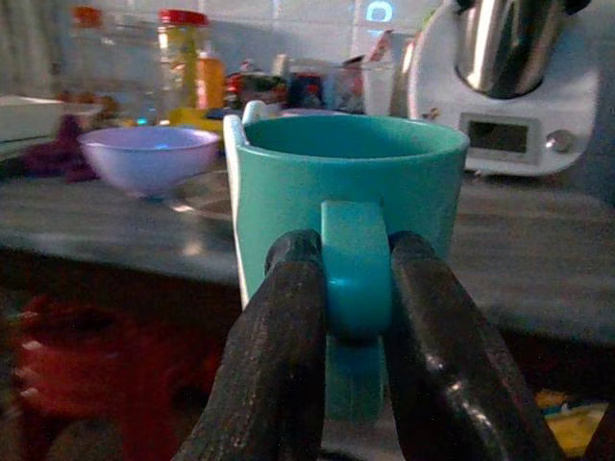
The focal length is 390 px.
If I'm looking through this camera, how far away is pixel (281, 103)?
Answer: I'd say 0.828m.
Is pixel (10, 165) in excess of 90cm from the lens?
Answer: no
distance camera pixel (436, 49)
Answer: 0.697m from the camera.
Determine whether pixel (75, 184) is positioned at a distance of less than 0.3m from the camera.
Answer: no
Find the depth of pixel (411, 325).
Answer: Roughly 0.064m from the viewpoint.
